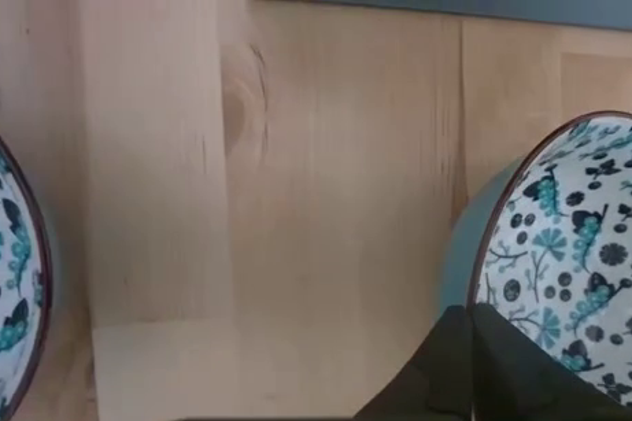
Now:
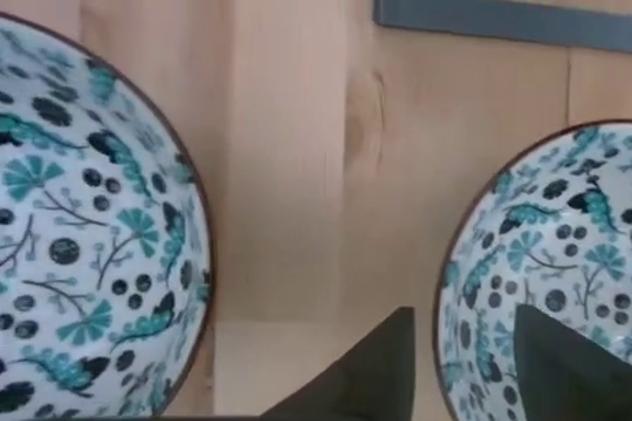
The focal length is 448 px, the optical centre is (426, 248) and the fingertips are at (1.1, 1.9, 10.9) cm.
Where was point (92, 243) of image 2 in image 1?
out of view
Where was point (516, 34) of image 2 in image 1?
[403, 3]
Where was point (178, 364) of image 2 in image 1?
[15, 379]
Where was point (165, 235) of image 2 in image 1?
[10, 236]
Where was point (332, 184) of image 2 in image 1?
[213, 172]
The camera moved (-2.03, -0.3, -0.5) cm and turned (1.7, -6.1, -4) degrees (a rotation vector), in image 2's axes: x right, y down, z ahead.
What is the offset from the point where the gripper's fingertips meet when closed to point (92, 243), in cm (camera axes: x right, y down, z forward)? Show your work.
Same point in image 1: out of view, so can't triangulate
Depth ≈ 14.9 cm
Right of the camera = (x - centre x) · depth / focal length = (92 - 426) · 14.9 / 448 = -11.1 cm
Down from the camera = (y - centre y) · depth / focal length = (243 - 248) · 14.9 / 448 = -0.2 cm
Offset = (right, down, depth) - fingertips = (-11.1, -0.2, 14.9) - (1.1, 1.9, 10.9) = (-12.2, -2.1, 4.0) cm
Between the fingers? no
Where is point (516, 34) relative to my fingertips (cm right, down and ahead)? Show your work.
Same point in image 1: (403, 3)
Lens distortion: small
Without the rotation = (403, 3) rotated by (-1.7, 6.1, 4) degrees = (467, 20)
Shift in x = 467 - 516 = -49 px
Pixels from centre = 467 - 426 = 41 px
Depth = (focal length · move right - pixels from centre · move ahead) / shift = (448 · (-2.03) - 41 · (-0.5)) / (-49) = (-909.44 - (-20.5)) / (-49) = -888.94 / (-49) = 18.1 cm
Right of the camera = (x - centre x) · depth / focal length = (516 - 426) · 18.1 / 448 = 3.6 cm
Down from the camera = (y - centre y) · depth / focal length = (34 - 248) · 18.1 / 448 = -8.6 cm
Offset = (right, down, depth) - fingertips = (3.6, -8.6, 18.1) - (1.1, 1.9, 10.9) = (2.5, -10.5, 7.2) cm
Between the fingers? no
